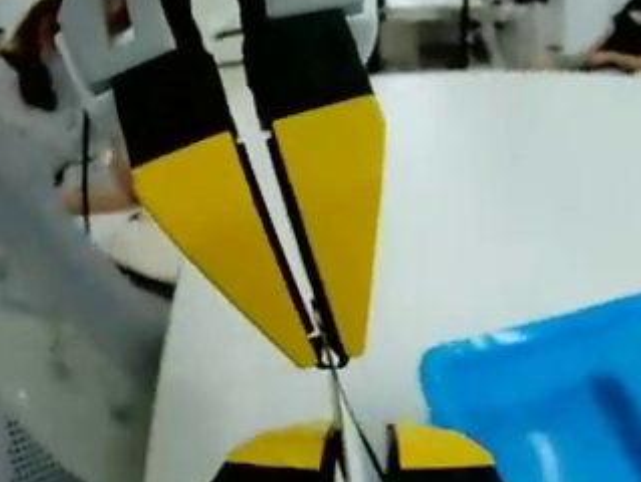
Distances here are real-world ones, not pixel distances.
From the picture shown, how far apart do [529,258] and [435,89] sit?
0.39 metres

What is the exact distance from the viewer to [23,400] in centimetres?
16.5

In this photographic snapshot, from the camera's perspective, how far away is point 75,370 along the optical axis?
196 mm

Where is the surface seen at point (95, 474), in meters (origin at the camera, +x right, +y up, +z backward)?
(-0.120, -0.124, -0.177)

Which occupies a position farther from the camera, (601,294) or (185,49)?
(601,294)

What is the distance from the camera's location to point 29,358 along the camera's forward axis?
0.574ft

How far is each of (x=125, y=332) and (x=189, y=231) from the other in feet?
0.62

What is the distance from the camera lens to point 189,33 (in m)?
0.09

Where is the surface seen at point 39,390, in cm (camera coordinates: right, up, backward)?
(-14.5, -7.8, -17.4)

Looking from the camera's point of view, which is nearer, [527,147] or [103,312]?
[103,312]

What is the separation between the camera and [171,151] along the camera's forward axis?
0.08 metres

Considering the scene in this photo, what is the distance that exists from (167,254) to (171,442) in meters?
0.47

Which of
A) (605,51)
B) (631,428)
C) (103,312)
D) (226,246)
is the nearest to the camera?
(226,246)

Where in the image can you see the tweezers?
[348,480]

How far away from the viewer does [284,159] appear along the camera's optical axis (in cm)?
8.0

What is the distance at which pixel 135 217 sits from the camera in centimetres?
69.8

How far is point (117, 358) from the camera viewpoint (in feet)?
0.73

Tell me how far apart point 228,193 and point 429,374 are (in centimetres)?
10.5
